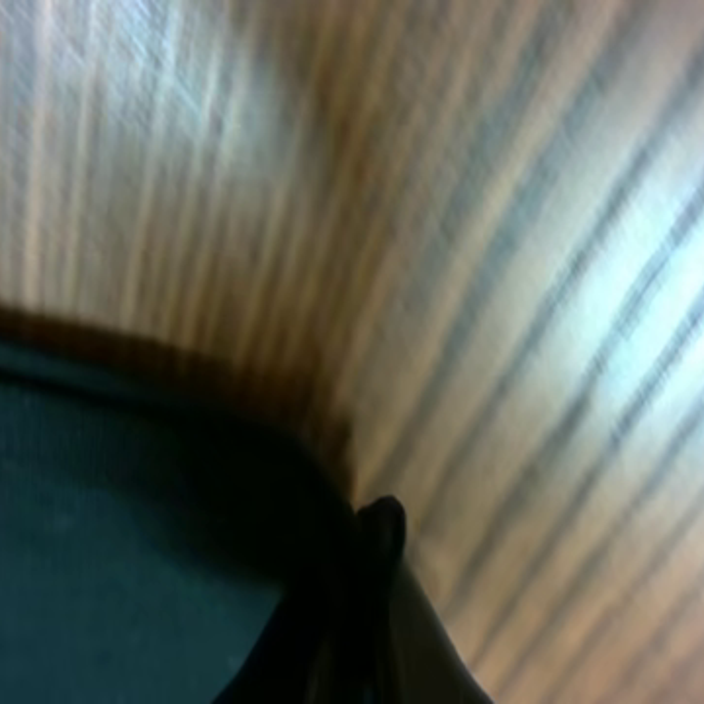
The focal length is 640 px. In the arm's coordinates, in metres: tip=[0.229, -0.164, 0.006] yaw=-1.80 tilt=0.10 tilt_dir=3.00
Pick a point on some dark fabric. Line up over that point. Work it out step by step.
Dark fabric: at (26, 534)
Spot straight below the gripper: (351, 510)
Gap right in the image ≈ -0.053 m
Gap up in the image ≈ 0.001 m
Image right, in the arm's axes = (cos(yaw), sin(yaw)) = (cos(-1.80), sin(-1.80)) = (-0.227, -0.974)
Image up, in the arm's axes = (-sin(yaw), cos(yaw)) = (0.974, -0.227)
Move = gap right * image right + gap up * image up = -0.053 * (-0.227, -0.974) + 0.001 * (0.974, -0.227) = (0.013, 0.051) m
Target = tip + move = (0.229, -0.164) + (0.013, 0.051) = (0.242, -0.113) m
Distance to move = sqrt(0.013^2 + 0.051^2) = 0.053 m
Lined up before the move (within 0.02 m)? 0.053 >= 0.02, so no
